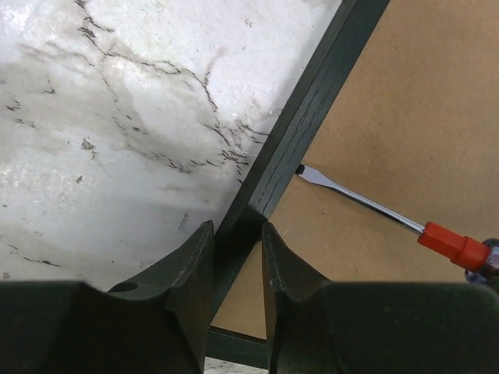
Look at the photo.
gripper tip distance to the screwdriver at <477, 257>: 3.9 inches
